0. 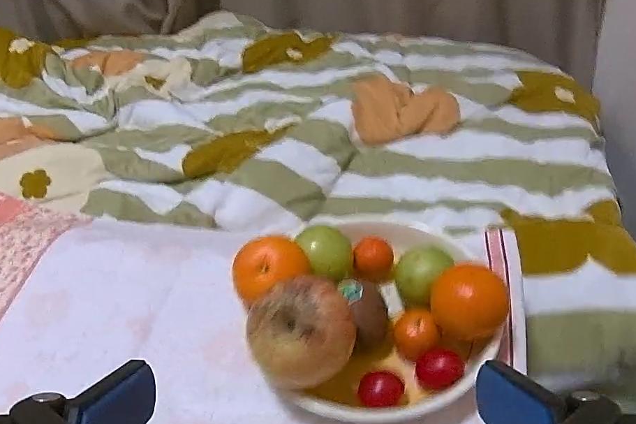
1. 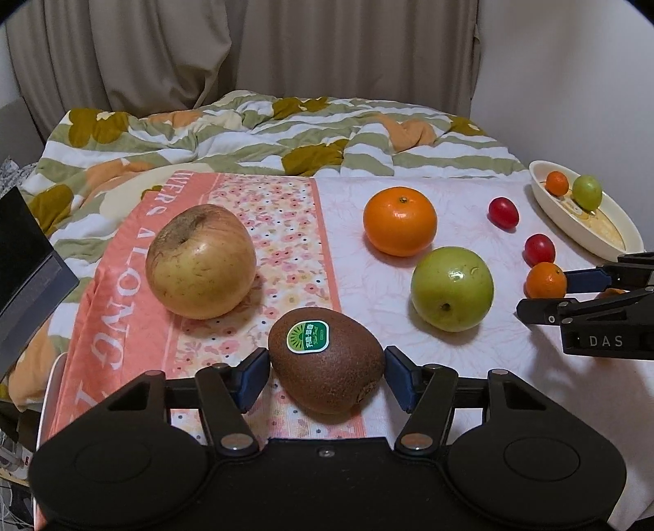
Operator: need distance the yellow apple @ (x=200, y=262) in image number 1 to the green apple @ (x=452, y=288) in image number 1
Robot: Around 5.6 in.
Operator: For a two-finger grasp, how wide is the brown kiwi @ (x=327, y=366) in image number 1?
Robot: Around 2.2 in.
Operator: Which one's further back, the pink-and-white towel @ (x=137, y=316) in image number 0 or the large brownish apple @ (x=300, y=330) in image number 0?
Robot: The pink-and-white towel.
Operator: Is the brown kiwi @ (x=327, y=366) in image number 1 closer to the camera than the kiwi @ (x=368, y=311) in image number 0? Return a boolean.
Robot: True
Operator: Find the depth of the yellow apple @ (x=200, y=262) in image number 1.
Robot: Around 6.2 in.
